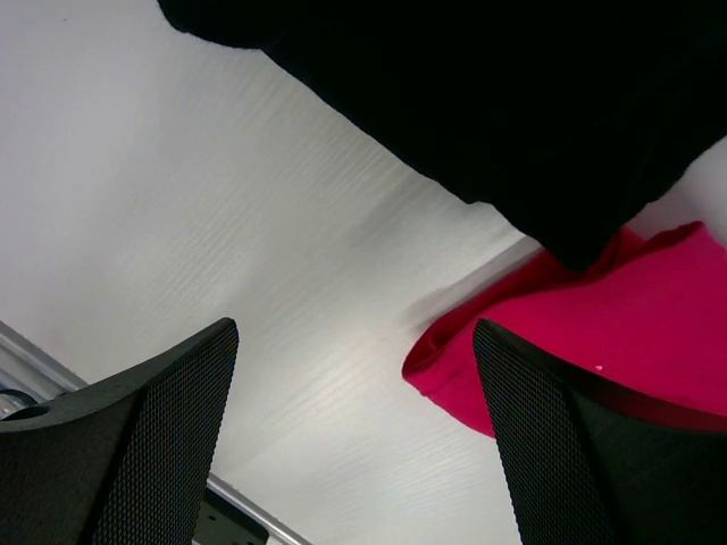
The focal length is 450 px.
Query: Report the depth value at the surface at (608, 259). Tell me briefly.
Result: The estimated depth of the surface at (608, 259) from the camera is 15.9 cm.
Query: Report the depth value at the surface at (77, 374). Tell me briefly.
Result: The estimated depth of the surface at (77, 374) from the camera is 30.7 cm.
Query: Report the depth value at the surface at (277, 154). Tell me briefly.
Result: The estimated depth of the surface at (277, 154) from the camera is 18.1 cm.
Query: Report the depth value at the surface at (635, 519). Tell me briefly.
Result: The estimated depth of the surface at (635, 519) from the camera is 6.8 cm.
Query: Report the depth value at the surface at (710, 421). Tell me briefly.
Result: The estimated depth of the surface at (710, 421) from the camera is 6.5 cm.
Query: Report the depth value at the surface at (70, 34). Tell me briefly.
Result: The estimated depth of the surface at (70, 34) from the camera is 17.5 cm.
